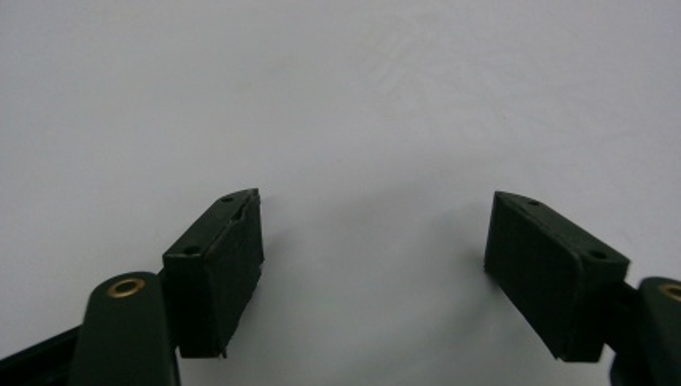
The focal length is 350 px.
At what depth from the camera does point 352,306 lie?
0.459 ft

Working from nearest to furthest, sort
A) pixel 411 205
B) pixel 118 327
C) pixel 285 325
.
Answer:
pixel 118 327 → pixel 285 325 → pixel 411 205

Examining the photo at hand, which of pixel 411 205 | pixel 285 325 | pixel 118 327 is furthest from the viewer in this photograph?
pixel 411 205

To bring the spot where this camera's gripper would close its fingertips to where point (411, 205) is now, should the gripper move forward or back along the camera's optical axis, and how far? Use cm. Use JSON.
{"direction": "forward", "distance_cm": 5.0}

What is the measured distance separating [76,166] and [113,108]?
36mm

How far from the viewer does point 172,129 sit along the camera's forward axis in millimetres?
179

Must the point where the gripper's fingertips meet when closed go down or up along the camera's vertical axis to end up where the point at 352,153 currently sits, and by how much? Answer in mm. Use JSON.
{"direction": "up", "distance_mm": 27}

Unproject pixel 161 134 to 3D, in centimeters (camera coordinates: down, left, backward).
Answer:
(-3.0, 9.2, -17.7)

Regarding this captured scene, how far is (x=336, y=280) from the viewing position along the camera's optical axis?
0.475ft

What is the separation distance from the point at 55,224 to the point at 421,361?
165 millimetres

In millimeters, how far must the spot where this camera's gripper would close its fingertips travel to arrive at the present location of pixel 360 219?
46

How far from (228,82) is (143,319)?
0.513 ft

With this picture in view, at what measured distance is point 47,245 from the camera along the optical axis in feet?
0.482

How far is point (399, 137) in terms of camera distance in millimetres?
183

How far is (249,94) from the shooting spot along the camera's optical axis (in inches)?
7.48

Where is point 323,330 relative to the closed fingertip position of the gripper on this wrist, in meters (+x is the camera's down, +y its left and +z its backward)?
(0.046, 0.016, -0.021)

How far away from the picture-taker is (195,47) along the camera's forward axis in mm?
201

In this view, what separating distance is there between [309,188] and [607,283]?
11.9cm

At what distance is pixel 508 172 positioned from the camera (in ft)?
0.593

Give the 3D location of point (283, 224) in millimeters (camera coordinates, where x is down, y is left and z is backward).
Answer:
(14, 26, -156)

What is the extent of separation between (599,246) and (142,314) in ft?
0.315

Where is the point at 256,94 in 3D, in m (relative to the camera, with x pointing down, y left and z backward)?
(-0.055, 0.047, -0.192)

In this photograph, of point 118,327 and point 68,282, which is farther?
point 68,282

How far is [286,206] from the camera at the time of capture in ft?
0.526

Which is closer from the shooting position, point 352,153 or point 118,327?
point 118,327

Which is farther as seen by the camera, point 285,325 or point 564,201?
point 564,201

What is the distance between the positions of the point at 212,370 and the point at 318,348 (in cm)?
3.8
